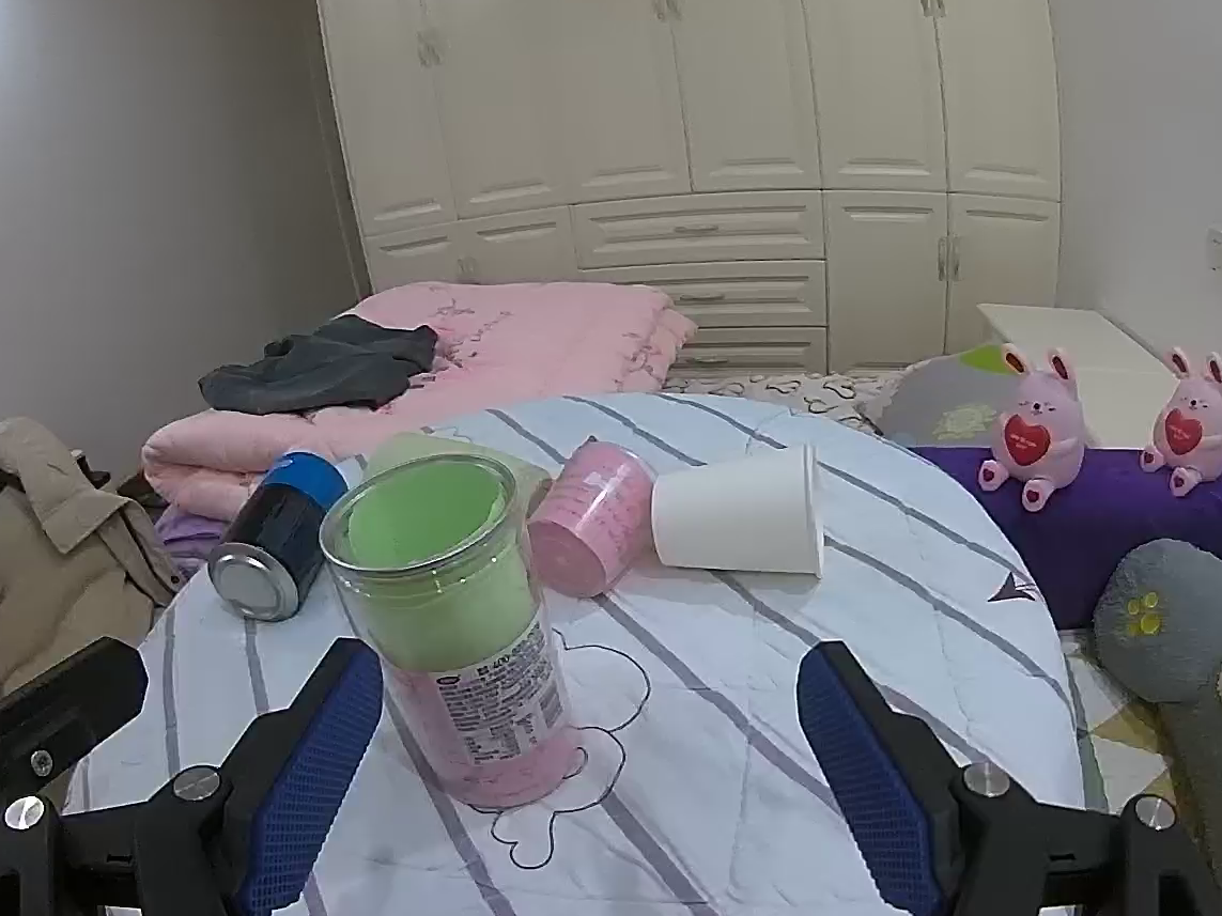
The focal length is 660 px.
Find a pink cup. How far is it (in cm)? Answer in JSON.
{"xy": [593, 527], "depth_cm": 34.2}
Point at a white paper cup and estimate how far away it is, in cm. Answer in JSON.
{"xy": [738, 526], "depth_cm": 32.7}
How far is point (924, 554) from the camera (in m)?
0.341
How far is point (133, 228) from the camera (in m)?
2.152
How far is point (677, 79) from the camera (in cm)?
169.5
